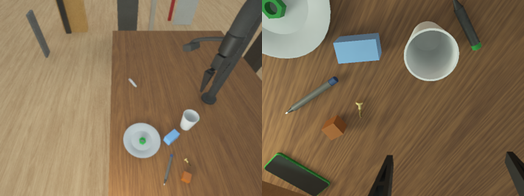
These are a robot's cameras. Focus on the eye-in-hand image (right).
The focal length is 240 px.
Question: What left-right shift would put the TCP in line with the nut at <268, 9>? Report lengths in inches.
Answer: It's 10.5 in left.

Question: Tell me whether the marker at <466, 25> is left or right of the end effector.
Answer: I'm going with right.

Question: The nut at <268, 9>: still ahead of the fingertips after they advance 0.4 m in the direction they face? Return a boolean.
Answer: False

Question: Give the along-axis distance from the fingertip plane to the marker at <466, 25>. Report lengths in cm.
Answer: It's 29.6 cm.

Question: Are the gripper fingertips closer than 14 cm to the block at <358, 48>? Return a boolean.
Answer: False

